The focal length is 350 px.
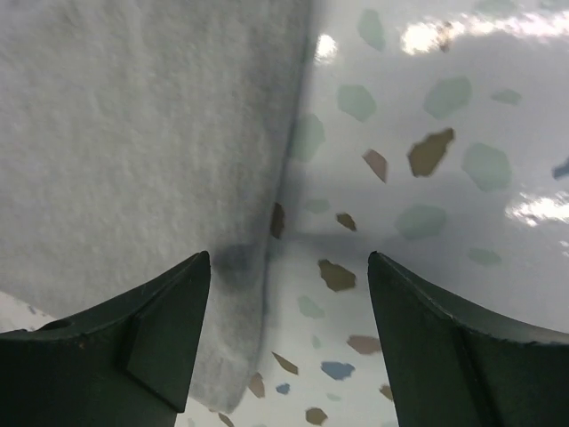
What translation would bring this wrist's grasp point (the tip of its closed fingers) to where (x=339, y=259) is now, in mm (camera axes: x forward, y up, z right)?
(10, 0, 23)

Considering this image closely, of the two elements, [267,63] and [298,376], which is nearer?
[267,63]

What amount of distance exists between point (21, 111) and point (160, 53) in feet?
0.36

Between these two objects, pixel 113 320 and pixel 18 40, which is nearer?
pixel 113 320

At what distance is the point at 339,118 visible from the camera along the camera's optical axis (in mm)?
137

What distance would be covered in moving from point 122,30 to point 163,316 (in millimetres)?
130

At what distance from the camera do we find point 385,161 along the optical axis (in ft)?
0.45

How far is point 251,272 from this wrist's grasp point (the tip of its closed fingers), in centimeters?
3.0

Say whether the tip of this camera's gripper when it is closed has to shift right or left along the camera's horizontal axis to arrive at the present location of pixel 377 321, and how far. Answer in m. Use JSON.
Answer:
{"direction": "right", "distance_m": 0.034}

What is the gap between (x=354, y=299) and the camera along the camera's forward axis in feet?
0.54

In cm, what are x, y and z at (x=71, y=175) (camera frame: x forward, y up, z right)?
(20.2, 2.5, -12.9)

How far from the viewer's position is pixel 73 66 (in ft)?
0.57

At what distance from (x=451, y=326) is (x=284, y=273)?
109mm

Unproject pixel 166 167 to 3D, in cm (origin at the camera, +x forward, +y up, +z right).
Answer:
(16.9, 2.5, -6.0)

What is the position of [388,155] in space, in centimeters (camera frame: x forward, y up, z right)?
(13.5, 2.5, 3.7)

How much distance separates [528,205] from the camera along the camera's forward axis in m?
0.12

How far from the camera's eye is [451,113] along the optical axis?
0.396 ft

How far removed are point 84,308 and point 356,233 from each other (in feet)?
0.64

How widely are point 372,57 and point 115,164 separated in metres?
0.14

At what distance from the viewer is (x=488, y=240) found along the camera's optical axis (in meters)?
0.13

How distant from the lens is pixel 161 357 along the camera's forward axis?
9.4 centimetres

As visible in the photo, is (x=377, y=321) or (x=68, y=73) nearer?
(x=377, y=321)

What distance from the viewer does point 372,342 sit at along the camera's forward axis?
0.553ft

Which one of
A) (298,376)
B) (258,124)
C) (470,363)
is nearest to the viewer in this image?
(470,363)

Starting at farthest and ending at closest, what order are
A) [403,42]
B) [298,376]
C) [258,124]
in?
[298,376]
[258,124]
[403,42]

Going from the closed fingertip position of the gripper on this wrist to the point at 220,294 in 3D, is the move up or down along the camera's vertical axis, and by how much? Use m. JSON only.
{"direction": "down", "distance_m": 0.021}

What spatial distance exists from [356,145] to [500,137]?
50 mm
